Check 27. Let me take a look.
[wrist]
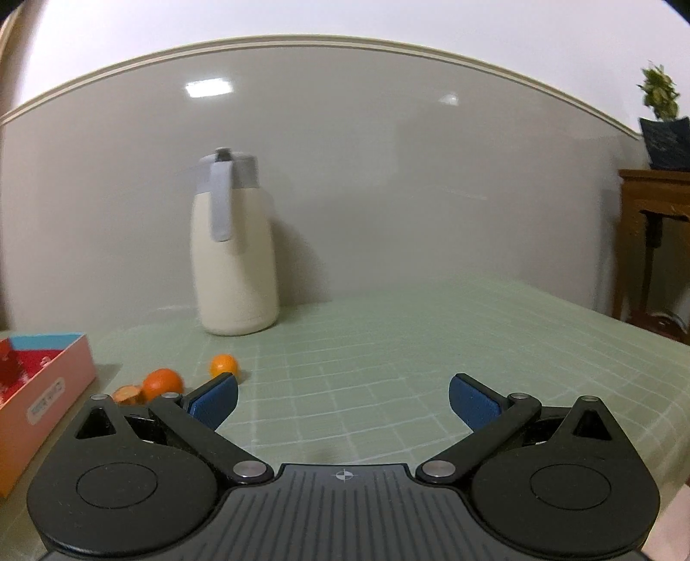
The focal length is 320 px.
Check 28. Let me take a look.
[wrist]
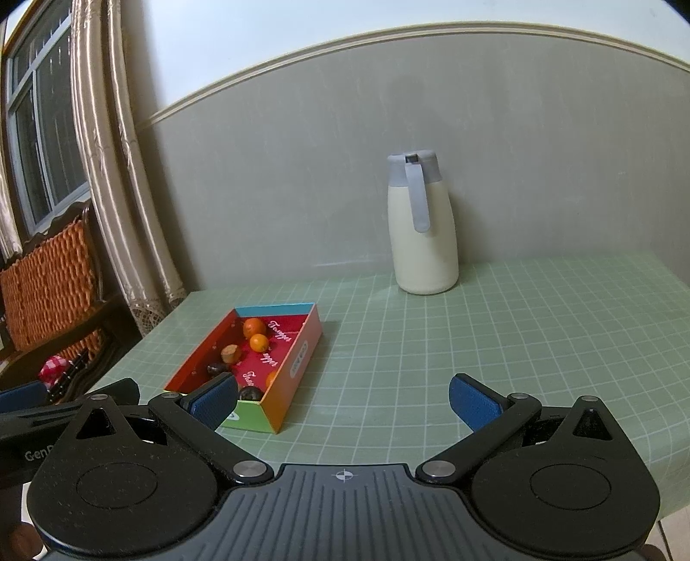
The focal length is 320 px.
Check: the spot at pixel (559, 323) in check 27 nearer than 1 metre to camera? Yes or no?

Yes

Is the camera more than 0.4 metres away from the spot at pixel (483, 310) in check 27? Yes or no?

Yes

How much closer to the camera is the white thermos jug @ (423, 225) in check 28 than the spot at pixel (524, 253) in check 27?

0.204 metres

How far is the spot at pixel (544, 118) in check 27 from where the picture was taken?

Roughly 0.648 metres

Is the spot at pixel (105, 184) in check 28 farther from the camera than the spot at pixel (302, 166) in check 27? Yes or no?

Yes

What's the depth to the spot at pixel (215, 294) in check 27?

Roughly 0.437 metres

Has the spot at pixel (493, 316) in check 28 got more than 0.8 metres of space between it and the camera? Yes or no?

No

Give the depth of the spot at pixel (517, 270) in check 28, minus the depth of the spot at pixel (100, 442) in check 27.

0.573 metres

